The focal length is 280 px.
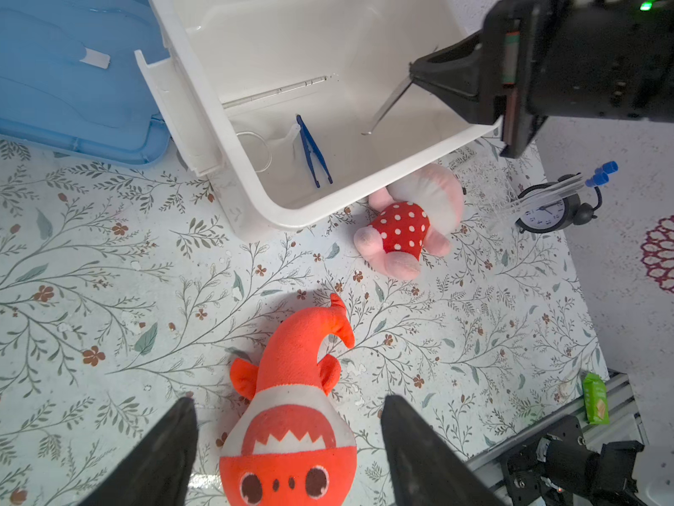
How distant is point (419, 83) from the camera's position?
0.262 metres

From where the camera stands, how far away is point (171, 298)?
11.77 inches

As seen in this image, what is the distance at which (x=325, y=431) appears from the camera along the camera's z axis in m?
0.269

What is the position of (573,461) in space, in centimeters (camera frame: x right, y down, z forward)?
(34.1, 28.5, 47.9)

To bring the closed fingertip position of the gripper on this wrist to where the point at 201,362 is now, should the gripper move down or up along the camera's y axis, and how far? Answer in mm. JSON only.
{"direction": "down", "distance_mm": 66}

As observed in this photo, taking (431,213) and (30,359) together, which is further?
(431,213)

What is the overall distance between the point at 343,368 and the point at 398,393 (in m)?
0.094

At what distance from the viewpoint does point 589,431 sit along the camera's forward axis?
0.600 m

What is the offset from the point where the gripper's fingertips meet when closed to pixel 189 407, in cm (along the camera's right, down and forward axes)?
(-3.0, -0.5, -1.0)

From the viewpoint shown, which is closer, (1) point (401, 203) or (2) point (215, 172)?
(2) point (215, 172)

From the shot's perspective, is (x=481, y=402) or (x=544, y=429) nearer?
(x=481, y=402)

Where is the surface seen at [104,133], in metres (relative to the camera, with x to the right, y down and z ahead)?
(-0.269, -0.129, 0.290)

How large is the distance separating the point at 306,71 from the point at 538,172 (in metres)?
0.566

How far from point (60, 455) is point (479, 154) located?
75.6 centimetres

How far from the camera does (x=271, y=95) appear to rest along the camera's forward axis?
16.11 inches

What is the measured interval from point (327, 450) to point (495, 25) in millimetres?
323

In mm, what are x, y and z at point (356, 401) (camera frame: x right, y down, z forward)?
(22, 185, 387)

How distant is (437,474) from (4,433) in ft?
1.205

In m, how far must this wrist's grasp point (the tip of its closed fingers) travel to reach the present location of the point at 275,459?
0.195

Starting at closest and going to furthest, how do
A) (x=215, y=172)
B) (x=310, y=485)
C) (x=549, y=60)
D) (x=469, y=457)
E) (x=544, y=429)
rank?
(x=549, y=60) < (x=215, y=172) < (x=310, y=485) < (x=469, y=457) < (x=544, y=429)

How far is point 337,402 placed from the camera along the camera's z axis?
1.227 feet

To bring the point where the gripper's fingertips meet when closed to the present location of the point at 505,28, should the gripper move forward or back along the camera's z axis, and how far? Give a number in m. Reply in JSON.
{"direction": "forward", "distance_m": 0.091}

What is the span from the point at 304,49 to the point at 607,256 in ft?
2.420

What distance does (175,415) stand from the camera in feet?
0.247

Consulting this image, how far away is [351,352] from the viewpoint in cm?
39.7

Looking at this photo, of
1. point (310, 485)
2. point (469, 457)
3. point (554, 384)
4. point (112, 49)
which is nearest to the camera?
point (310, 485)

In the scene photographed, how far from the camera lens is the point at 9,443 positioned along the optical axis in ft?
0.698
